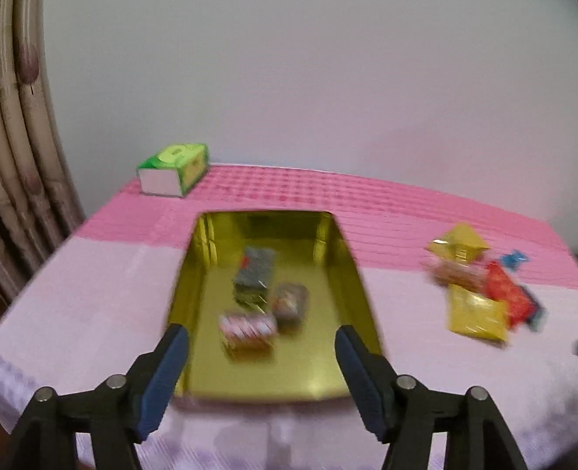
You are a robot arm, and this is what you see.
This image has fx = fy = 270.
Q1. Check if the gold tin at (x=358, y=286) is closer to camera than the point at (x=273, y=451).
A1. No

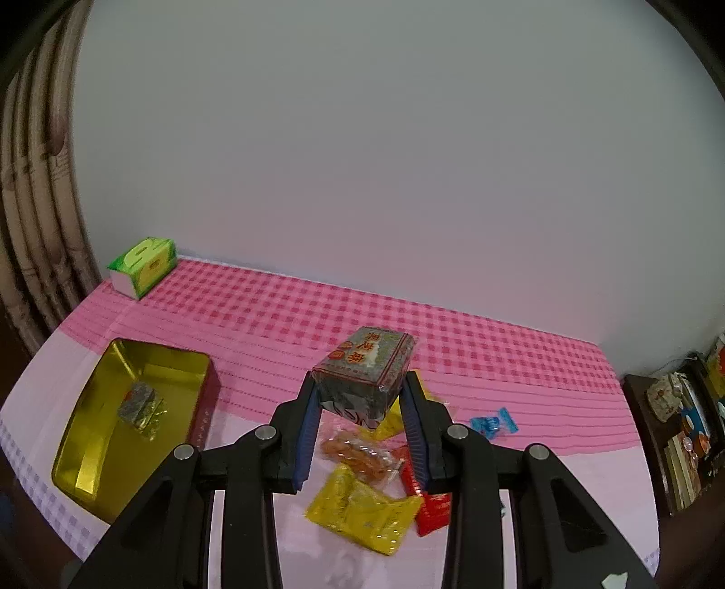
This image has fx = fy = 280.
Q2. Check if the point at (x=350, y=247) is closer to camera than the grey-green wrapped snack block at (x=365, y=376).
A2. No

